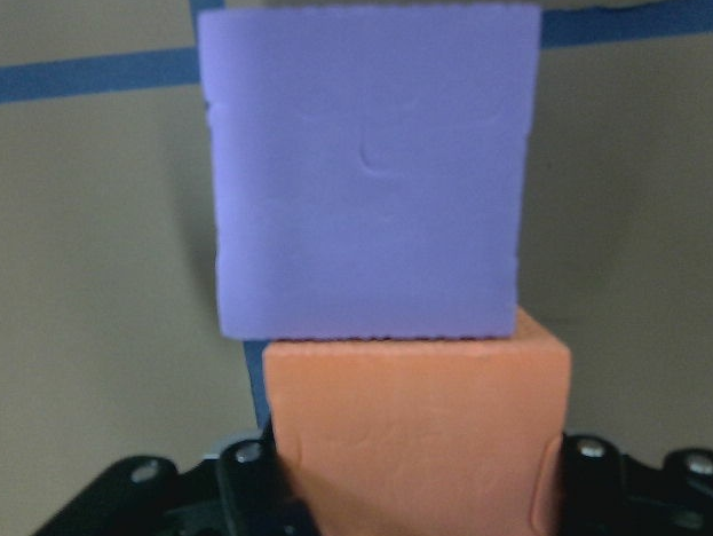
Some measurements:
The orange block located at [413, 435]: less than 60 millimeters from camera? Yes or no?
No

Hey, which is nearer the camera, the purple block located at [367, 167] or point [189, 88]?
The purple block located at [367, 167]

distance the purple block located at [367, 167] and the orange block located at [413, 435]
About 52 millimeters

Say the depth of point [549, 278].
About 165 millimeters

I'm wondering how far point [189, 88] is from point [62, 525].
About 115 millimeters

